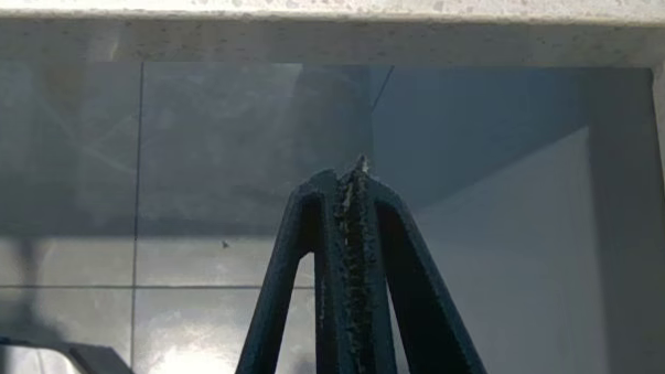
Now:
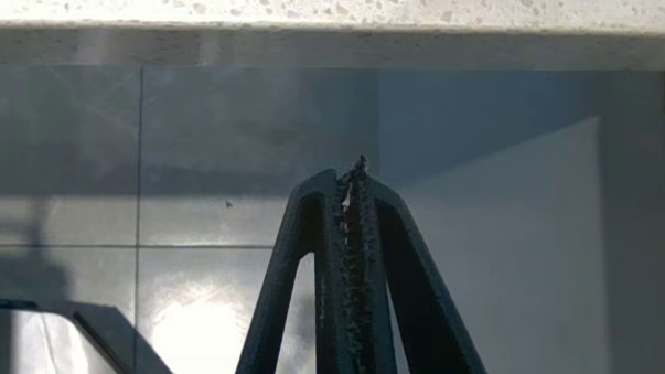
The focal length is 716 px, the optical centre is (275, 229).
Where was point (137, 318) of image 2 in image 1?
[133, 359]
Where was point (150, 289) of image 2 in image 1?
[146, 330]
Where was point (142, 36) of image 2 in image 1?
[147, 27]
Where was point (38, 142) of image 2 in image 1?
[36, 184]
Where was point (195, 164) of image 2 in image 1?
[192, 205]
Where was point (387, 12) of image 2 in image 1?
[382, 2]
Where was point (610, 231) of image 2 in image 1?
[604, 237]
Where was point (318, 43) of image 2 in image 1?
[316, 33]
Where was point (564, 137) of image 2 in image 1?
[555, 151]
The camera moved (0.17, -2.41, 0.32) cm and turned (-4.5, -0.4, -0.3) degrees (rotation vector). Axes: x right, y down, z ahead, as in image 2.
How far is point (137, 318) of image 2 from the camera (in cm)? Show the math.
Same point in image 1: (133, 359)
Lens distortion: small
Without the rotation = (133, 359) rotated by (4.5, 0.4, 0.3) degrees = (139, 301)
Parallax in y = 301 - 318 = -17 px
Pixels from centre = 301 - 229 = 72 px
Depth = (focal length * move down - pixels from centre * move ahead) / parallax = (716 * (-2.41) - 72 * 0.32) / (-17) = (-1725.56 - 23.04) / (-17) = -1748.6 / (-17) = 102.9 cm
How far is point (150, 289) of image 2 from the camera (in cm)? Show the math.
Same point in image 1: (146, 330)
Lens distortion: small
Without the rotation = (146, 330) rotated by (4.5, 0.4, 0.3) degrees = (152, 272)
Parallax in y = 272 - 289 = -17 px
Pixels from centre = 272 - 229 = 43 px
Depth = (focal length * move down - pixels from centre * move ahead) / parallax = (716 * (-2.41) - 43 * 0.32) / (-17) = (-1725.56 - 13.76) / (-17) = -1739.32 / (-17) = 102.3 cm
